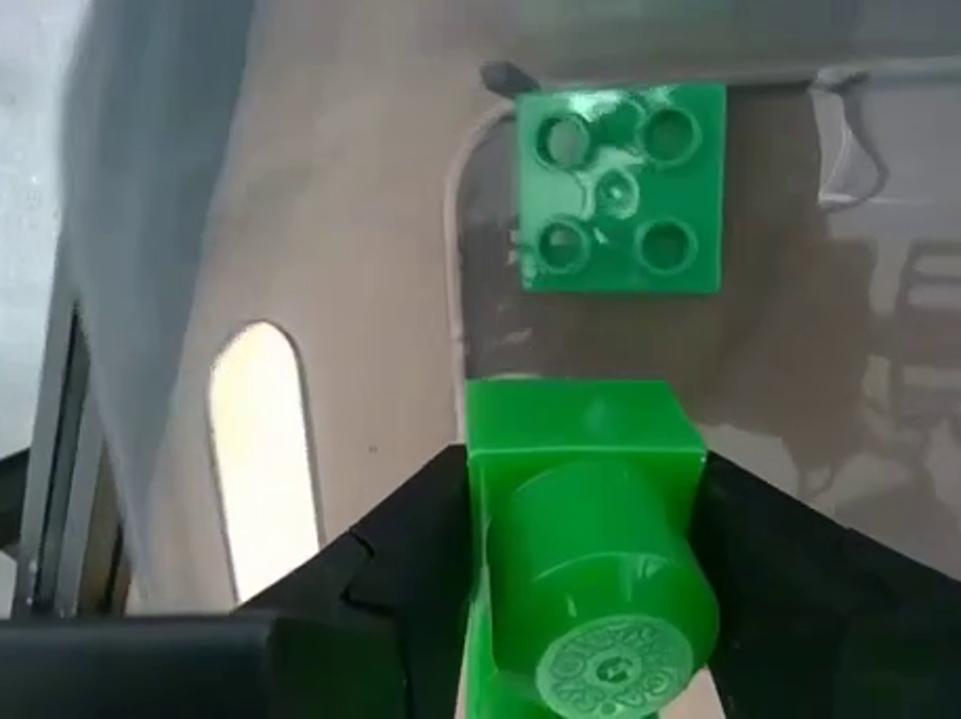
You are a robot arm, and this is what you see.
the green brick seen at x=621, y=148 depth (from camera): 0.104 metres
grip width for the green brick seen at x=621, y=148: 0.031 metres
